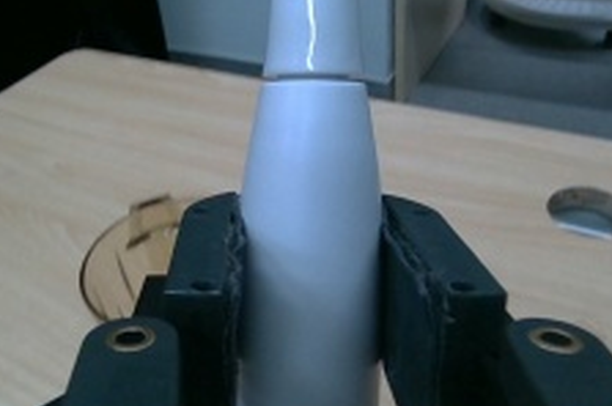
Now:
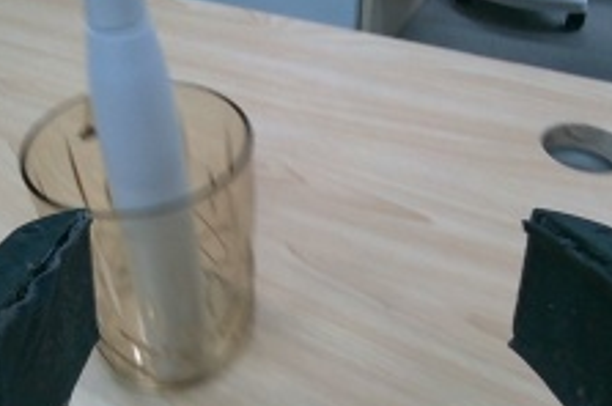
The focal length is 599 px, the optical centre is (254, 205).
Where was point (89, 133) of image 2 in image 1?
[133, 244]
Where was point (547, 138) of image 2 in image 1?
[554, 202]
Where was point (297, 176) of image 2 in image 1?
hidden
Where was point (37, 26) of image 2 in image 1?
[86, 109]
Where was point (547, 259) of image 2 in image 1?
on the gripper
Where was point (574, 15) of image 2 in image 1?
out of view
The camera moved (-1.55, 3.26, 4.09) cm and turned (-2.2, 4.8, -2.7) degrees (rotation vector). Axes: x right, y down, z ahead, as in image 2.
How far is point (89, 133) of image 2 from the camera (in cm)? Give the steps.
Match in image 1: (133, 244)
Lens distortion: small
Without the rotation = (133, 244) rotated by (2.2, -4.8, 2.7) degrees = (79, 214)
Shift in y = 214 - 133 = 81 px
Pixels from centre = 214 - 205 = 9 px
Depth = (focal length * move down - pixels from centre * move ahead) / shift = (599 * 3.26 - 9 * 4.09) / 81 = (1952.74 - 36.81) / 81 = 1915.93 / 81 = 23.7 cm
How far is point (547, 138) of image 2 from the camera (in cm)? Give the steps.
Match in image 1: (554, 202)
Lens distortion: small
Without the rotation = (554, 202) rotated by (2.2, -4.8, 2.7) degrees = (494, 192)
Shift in y = 192 - 138 = 54 px
Pixels from centre = 192 - 205 = -13 px
Depth = (focal length * move down - pixels from centre * move ahead) / shift = (599 * 3.26 - (-13) * 4.09) / 54 = (1952.74 - (-53.17)) / 54 = 2005.91 / 54 = 37.1 cm
